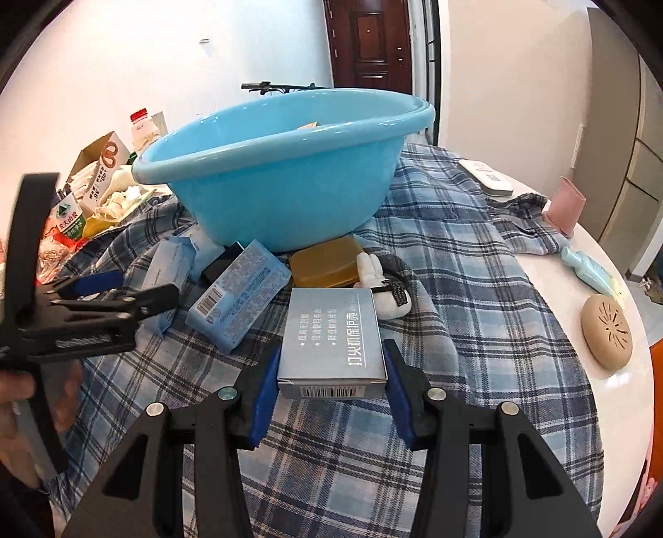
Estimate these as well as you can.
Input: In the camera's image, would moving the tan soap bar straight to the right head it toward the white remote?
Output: Yes.
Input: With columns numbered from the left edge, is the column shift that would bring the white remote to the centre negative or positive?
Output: Negative.
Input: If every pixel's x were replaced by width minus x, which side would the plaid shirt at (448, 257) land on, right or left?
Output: Left.
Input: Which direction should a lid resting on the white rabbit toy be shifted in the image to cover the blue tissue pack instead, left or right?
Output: Left.
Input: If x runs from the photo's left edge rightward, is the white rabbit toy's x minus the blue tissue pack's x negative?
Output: No.
